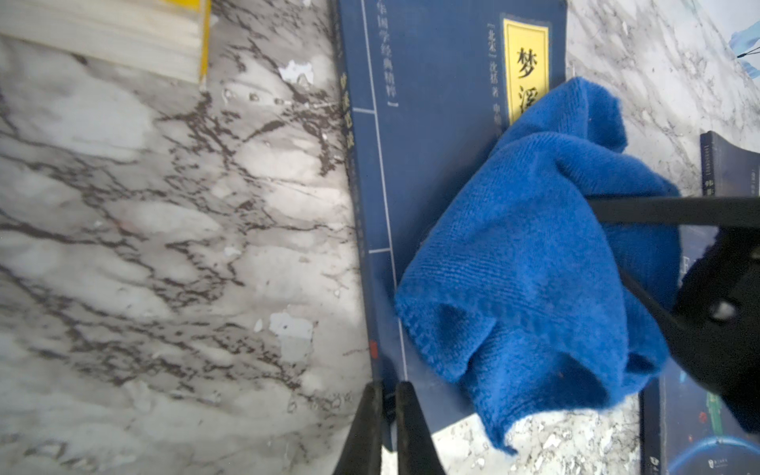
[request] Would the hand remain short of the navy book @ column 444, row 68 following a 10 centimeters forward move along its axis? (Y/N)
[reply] N
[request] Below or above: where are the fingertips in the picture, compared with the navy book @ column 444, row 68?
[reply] In the picture, the fingertips are below the navy book @ column 444, row 68.
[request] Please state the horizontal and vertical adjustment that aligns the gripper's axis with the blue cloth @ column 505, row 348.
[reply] Jog 5.0 centimeters right and 0.1 centimeters up.
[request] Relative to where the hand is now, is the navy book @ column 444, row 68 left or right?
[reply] Right, I think.
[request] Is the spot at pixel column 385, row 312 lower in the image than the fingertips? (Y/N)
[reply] N.
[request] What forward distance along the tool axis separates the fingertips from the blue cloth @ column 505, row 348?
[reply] That'd be 1.6 centimeters.
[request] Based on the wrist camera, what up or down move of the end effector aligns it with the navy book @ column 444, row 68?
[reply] 9.8 centimeters up in the tool frame.
